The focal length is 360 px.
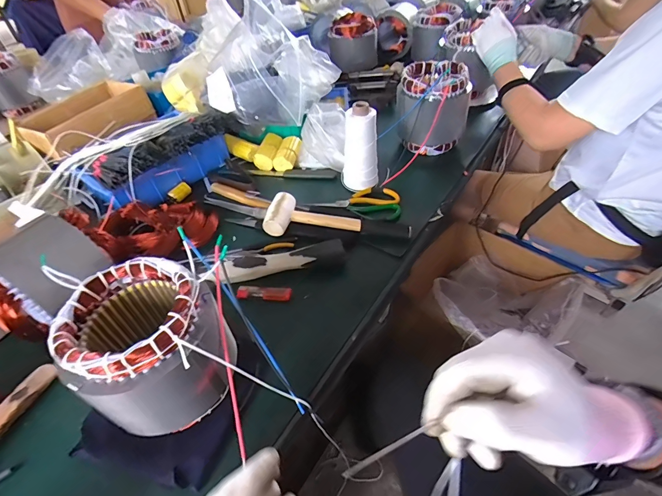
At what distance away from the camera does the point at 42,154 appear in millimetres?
819

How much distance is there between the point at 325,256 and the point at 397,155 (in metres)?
0.41

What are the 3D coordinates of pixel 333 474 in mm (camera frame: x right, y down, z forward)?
(8, 648, 1014)

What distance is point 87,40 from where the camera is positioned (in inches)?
47.09

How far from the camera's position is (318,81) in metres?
0.85

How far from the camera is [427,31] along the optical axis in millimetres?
1187

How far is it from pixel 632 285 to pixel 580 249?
142 mm

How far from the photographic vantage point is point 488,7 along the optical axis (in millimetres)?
1221

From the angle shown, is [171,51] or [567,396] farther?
[171,51]

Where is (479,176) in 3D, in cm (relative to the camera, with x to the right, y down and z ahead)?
(45.1, -21.8, 108.1)

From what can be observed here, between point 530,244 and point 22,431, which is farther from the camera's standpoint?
point 530,244

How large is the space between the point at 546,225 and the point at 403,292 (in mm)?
437

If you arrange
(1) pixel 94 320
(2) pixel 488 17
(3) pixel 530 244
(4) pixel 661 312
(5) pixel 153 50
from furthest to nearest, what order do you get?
(4) pixel 661 312
(5) pixel 153 50
(3) pixel 530 244
(2) pixel 488 17
(1) pixel 94 320

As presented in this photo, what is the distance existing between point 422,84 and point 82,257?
27.05 inches

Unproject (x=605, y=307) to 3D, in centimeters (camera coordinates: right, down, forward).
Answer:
(108.0, 23.5, 140.0)

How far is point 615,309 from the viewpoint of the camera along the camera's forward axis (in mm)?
1406

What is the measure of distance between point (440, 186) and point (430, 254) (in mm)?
323

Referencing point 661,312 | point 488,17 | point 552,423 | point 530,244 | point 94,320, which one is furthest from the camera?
point 661,312

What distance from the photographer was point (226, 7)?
104.4cm

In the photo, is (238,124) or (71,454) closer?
(71,454)

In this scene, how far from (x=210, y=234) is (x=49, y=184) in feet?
1.16

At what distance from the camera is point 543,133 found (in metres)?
0.77

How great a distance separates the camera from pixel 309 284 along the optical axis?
59.5 cm
